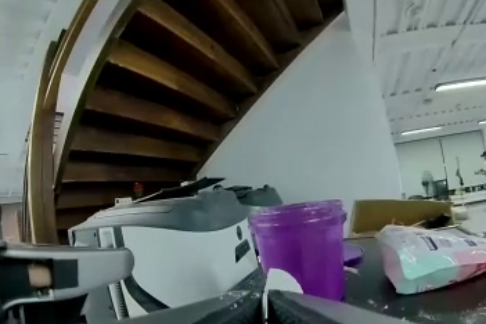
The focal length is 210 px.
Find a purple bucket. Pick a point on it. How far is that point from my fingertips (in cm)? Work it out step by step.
Where the fingertips would meet: pixel (255, 288), depth ≈ 10.7 cm
Purple bucket: pixel (301, 236), depth ≈ 29.2 cm
Forward = object depth - fingertip depth = 29.2 - 10.7 = 18.5 cm
Right of the fingertips ≈ 5.4 cm
Down from the fingertips ≈ 1.2 cm
Distance = √(forward² + right² + down²) = √(18.5² + 5.4² + 1.2²) = 19.3 cm
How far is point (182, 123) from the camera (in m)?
1.46
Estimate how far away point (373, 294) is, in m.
0.31
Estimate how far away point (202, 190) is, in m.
0.75
